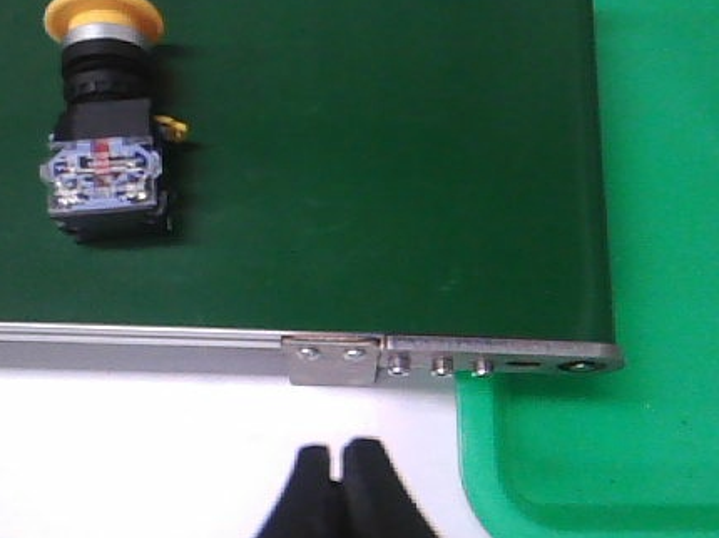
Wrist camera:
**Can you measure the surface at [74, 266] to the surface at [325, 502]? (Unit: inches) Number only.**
8.1

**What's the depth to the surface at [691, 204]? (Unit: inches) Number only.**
14.4

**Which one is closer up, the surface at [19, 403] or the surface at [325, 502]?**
surface at [325, 502]

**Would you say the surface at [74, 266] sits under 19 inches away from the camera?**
Yes

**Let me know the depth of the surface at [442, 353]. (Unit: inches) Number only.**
10.7

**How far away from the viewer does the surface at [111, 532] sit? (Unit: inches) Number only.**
12.3

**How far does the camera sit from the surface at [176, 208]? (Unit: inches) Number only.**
11.2

